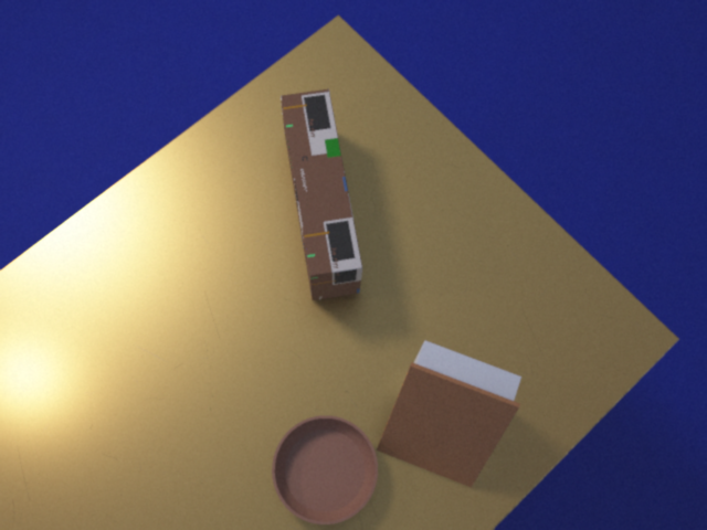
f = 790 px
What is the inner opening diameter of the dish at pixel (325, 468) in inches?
5
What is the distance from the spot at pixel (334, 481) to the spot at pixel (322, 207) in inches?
14
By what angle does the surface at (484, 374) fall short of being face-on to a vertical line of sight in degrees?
0
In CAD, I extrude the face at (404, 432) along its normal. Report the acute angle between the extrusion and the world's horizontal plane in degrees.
28
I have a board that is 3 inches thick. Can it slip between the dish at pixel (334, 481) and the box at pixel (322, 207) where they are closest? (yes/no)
yes
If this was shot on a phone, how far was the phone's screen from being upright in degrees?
72
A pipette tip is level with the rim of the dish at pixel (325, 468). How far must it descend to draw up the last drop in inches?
1
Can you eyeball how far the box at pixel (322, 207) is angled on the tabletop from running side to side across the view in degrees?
80
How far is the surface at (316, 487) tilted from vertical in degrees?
90
